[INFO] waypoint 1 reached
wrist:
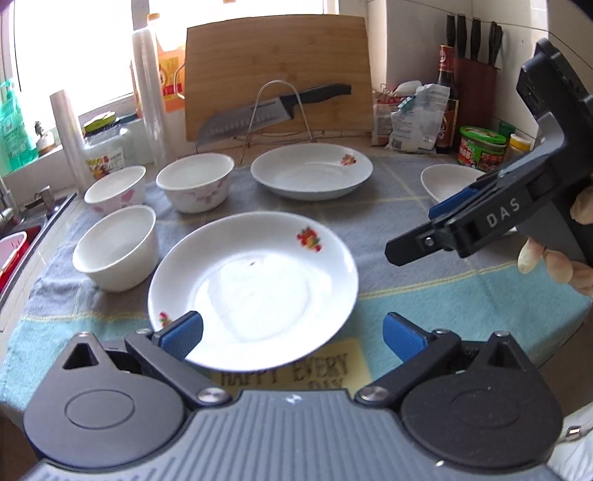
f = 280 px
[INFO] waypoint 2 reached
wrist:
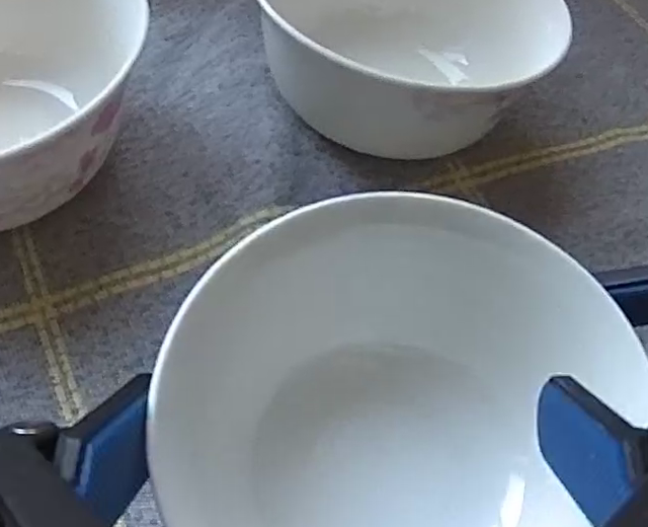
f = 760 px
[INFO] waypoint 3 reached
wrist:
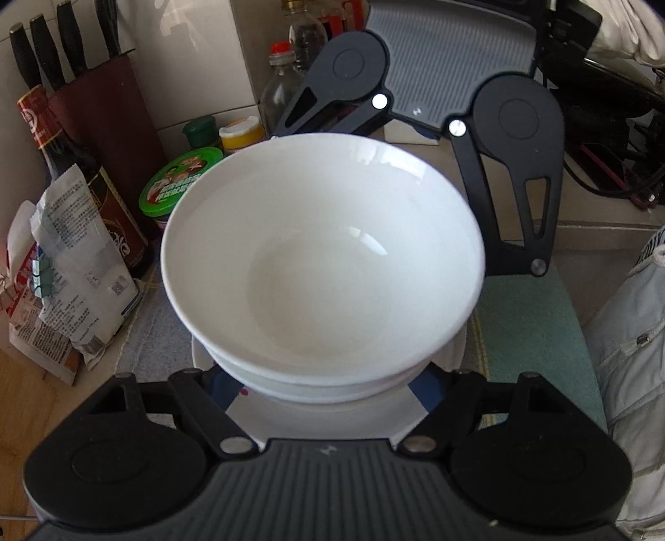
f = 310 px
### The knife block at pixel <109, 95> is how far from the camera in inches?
about 9 inches

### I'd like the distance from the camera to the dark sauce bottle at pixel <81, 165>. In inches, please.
about 8 inches

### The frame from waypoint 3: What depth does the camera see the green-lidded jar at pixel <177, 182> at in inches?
about 11 inches

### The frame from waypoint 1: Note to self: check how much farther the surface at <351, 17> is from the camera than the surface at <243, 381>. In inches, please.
about 8 inches

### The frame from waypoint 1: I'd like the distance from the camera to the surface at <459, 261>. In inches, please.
about 11 inches

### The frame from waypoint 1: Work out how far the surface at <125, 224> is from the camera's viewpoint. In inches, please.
about 11 inches

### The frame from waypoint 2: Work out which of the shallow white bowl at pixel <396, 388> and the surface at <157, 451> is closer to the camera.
the surface at <157, 451>

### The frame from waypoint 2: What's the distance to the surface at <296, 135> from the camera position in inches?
about 10 inches

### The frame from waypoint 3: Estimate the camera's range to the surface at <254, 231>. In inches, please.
about 5 inches

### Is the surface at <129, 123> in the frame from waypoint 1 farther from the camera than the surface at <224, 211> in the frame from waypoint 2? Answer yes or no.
yes

